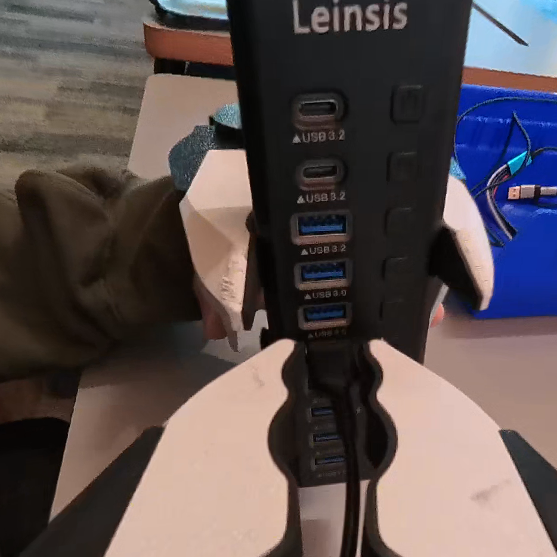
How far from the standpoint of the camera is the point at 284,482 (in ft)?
0.252

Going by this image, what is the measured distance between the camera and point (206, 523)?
70 mm

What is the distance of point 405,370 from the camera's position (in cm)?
10.7

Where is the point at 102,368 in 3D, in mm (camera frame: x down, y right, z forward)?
(60, -106, 305)

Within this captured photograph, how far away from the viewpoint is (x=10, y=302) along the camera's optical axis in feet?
0.943

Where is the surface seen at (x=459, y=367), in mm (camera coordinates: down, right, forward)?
(66, 131, 326)

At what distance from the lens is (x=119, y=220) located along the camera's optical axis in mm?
278

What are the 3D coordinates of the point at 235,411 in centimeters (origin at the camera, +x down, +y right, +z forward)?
(2.8, -0.8, 9.7)

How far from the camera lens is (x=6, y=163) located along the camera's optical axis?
1.927 metres

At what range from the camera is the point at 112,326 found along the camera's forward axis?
0.927 ft

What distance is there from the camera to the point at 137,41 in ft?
10.250

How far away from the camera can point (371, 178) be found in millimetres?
124
